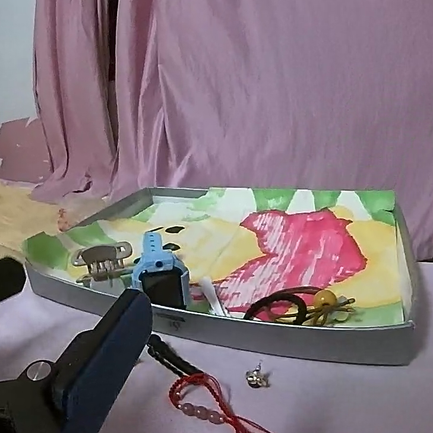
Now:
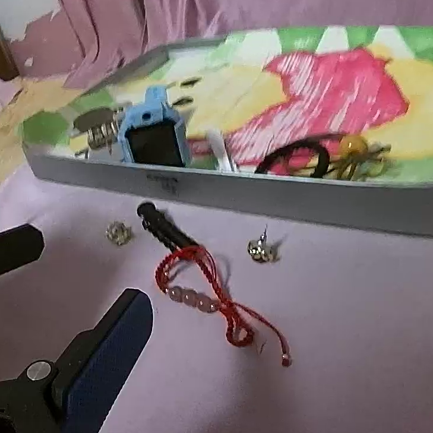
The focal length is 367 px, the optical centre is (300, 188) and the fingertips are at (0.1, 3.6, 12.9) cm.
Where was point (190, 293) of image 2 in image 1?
[201, 409]
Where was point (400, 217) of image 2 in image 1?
[365, 352]
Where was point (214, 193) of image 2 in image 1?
[214, 333]
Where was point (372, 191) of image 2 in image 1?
[341, 333]
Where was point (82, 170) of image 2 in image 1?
[84, 296]
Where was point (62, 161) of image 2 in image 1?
[64, 285]
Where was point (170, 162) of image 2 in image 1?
[174, 304]
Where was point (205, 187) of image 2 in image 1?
[208, 327]
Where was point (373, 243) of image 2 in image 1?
[345, 372]
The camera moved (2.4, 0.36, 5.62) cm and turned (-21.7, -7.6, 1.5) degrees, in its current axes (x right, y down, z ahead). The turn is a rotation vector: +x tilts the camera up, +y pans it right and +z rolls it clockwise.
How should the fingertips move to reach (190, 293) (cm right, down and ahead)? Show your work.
Match in image 1: (201, 409)
Lens distortion: too large to triangulate
Estimated depth ≈ 16.5 cm
Right of the camera ≈ -5.3 cm
Down from the camera ≈ 5.0 cm
From the fingertips = (right, down, depth) − fingertips = (-5.3, 5.0, 16.5) − (0.1, 3.6, 12.9) = (-5.4, 1.4, 3.6) cm
Is that point where the fingertips would close? no
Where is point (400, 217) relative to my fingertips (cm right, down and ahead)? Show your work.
Match in image 1: (365, 352)
Lens distortion: too large to triangulate
Estimated depth ≈ 17.5 cm
Right of the camera = (x − centre x) × depth / focal length = (400 − 300) × 17.5 / 367 = 4.8 cm
Down from the camera = (y − centre y) × depth / focal length = (217 − 188) × 17.5 / 367 = 1.4 cm
From the fingertips = (right, down, depth) − fingertips = (4.8, 1.4, 17.5) − (0.1, 3.6, 12.9) = (4.7, -2.2, 4.6) cm
Is that point where the fingertips would close? no
